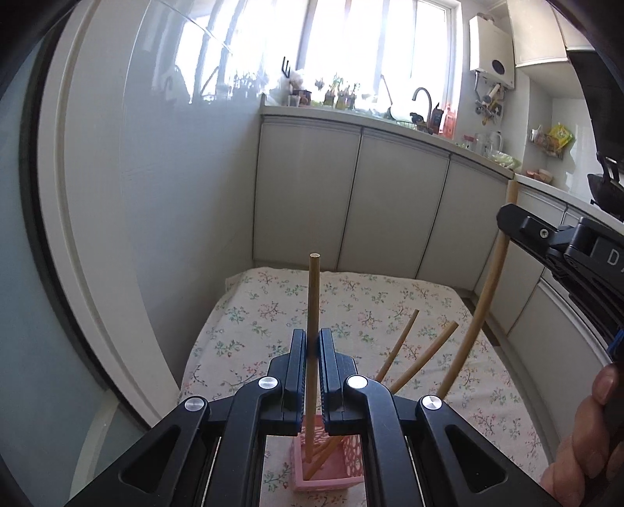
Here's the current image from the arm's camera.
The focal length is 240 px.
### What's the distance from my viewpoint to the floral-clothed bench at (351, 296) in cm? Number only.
54.7

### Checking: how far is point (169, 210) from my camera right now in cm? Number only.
39.3

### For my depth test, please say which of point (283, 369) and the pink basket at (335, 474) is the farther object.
pink basket at (335, 474)

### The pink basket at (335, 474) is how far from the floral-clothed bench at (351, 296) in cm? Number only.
38.7

